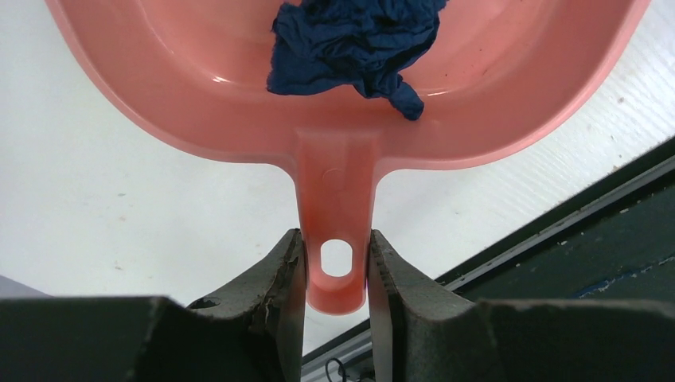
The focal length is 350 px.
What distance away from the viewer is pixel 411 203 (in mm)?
257

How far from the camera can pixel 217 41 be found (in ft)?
0.37

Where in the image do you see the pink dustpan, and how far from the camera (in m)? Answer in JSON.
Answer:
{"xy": [239, 119], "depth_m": 0.112}

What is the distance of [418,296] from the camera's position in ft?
0.25

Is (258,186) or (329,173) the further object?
(258,186)

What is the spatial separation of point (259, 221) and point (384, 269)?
0.22m

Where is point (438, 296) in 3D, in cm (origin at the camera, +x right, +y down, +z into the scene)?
(2.1, 2.3, 7.7)

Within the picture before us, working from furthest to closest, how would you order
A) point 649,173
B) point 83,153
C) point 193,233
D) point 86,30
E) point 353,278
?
point 193,233 → point 83,153 → point 649,173 → point 353,278 → point 86,30

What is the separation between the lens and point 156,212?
0.32 m

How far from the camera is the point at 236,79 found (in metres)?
0.12

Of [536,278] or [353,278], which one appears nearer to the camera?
[353,278]

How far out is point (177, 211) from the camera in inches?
12.21

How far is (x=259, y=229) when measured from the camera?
0.31 m

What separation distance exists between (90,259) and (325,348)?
0.977 ft

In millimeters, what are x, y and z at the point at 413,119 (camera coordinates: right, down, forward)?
(23, -24, 112)

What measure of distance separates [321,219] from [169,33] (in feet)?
0.26

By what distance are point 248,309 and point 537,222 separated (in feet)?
0.81

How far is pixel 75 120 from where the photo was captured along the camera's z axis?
0.26 meters
